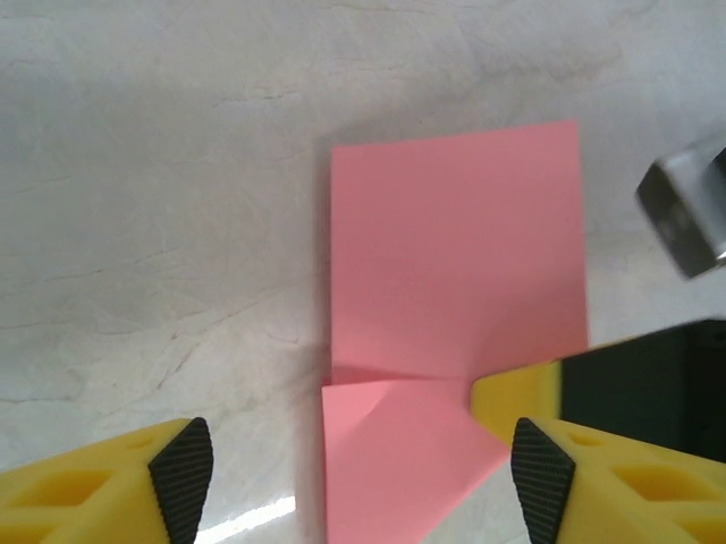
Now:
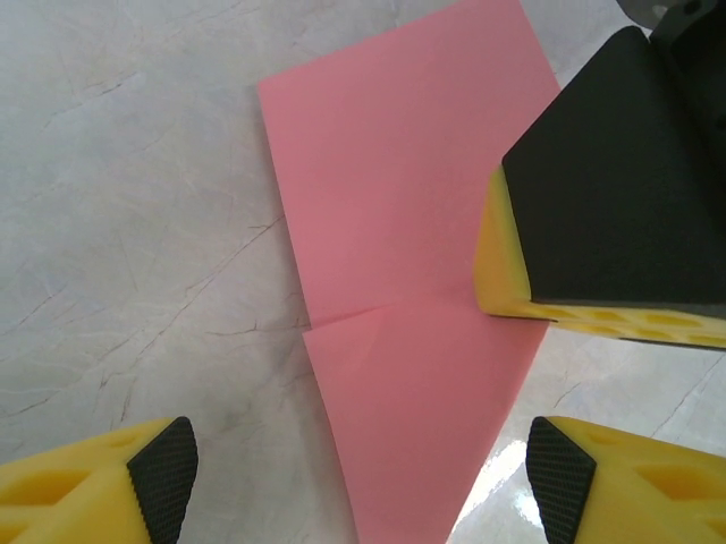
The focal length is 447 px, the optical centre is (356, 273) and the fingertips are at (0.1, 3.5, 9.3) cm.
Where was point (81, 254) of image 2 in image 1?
[197, 226]
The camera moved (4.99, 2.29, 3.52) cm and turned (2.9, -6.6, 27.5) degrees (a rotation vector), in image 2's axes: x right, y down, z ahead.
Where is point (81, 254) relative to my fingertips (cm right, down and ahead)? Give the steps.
Match in image 1: (197, 226)
Lens distortion: small
Corrected for the turn = (197, 226) rotated by (-2.9, 6.6, -27.5) degrees = (253, 313)
Parallax in x = 253 - 81 = 172 px
Pixels from centre = 253 - 356 = -103 px
Depth = (focal length * move right - pixels from centre * move ahead) / parallax = (447 * 4.99 - (-103) * 3.52) / 172 = (2230.53 - (-362.56)) / 172 = 2593.09 / 172 = 15.1 cm
Right of the camera = (x - centre x) * depth / focal length = (81 - 356) * 15.1 / 447 = -9.3 cm
Down from the camera = (y - centre y) * depth / focal length = (254 - 273) * 15.1 / 447 = -0.6 cm
From the fingertips = (right, down, depth) - fingertips = (-9.3, -0.6, 15.1) - (0.1, 3.5, 9.3) = (-9.4, -4.1, 5.8) cm
Is that point where the fingertips would close? no
